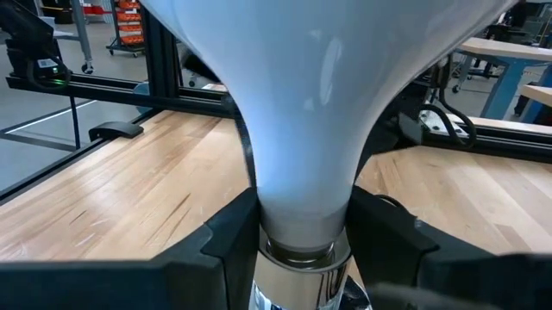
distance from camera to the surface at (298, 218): 8.7 cm
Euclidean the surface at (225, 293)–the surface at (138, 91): 44.8 cm
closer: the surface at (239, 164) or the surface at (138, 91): the surface at (239, 164)
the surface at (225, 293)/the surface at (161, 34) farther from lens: the surface at (161, 34)
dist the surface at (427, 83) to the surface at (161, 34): 36.5 cm
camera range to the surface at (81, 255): 18.0 cm
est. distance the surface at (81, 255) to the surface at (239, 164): 16.4 cm
